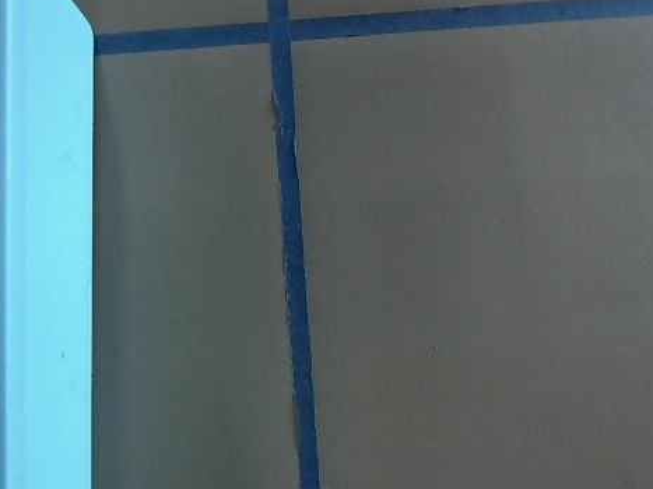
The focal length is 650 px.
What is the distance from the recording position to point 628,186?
32.7 centimetres

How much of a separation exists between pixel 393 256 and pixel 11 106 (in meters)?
0.18

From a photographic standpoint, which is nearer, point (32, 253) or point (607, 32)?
point (32, 253)

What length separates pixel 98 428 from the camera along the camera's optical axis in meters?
0.33

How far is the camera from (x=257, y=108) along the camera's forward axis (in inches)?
12.88

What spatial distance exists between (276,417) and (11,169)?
0.577ft

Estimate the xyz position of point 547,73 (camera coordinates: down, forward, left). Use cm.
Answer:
(-8.6, 32.6, -11.1)

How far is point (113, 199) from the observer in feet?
1.07

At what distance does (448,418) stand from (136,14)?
0.847ft

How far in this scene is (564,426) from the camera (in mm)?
328

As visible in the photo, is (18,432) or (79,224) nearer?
(18,432)

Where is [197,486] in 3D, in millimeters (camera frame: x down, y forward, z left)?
(125, 329, 66)

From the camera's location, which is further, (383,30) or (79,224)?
(383,30)

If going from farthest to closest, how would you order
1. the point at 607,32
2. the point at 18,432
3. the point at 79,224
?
the point at 607,32
the point at 79,224
the point at 18,432

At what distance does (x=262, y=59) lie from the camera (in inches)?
12.87

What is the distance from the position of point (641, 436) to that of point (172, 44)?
31.1cm

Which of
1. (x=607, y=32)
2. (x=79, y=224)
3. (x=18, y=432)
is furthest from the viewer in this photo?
(x=607, y=32)

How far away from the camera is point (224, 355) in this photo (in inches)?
12.94

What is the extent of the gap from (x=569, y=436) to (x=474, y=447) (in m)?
0.05

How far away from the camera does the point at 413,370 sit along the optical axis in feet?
1.08

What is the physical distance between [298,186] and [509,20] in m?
0.13

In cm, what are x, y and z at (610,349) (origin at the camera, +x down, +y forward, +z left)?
(5.4, 32.8, -14.5)

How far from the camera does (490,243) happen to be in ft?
1.07
